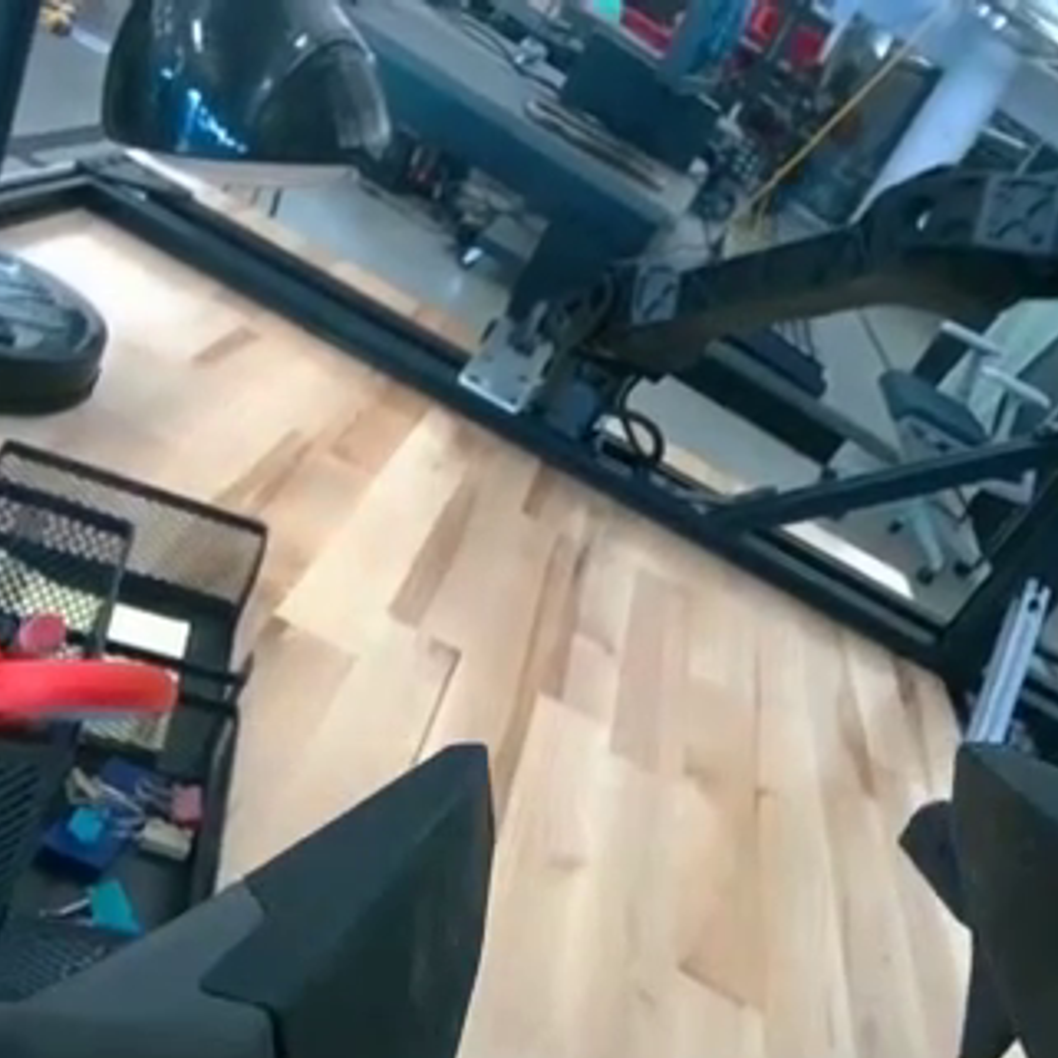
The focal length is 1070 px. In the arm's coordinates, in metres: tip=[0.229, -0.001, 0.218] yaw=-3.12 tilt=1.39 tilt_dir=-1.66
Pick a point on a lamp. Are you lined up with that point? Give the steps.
Lamp: at (242, 77)
Spot straight below the gripper: below the image
Error right in the image ~ -0.161 m
Error up in the image ~ 0.401 m
Image right, in the arm's axes = (cos(yaw), sin(yaw)) = (cos(-3.12), sin(-3.12)) = (-1.000, -0.022)
Image up, in the arm's axes = (-sin(yaw), cos(yaw)) = (0.022, -1.000)
Move = error right * image right + error up * image up = -0.161 * (-1.000, -0.022) + 0.401 * (0.022, -1.000) = (0.170, -0.397) m
New position = tip + move = (0.229, -0.001) + (0.170, -0.397) = (0.399, -0.398) m
Length of the move = sqrt(0.170**2 + (-0.397)**2) = 0.432 m
Lined up (within 0.02 m)? 0.432 >= 0.02, so no
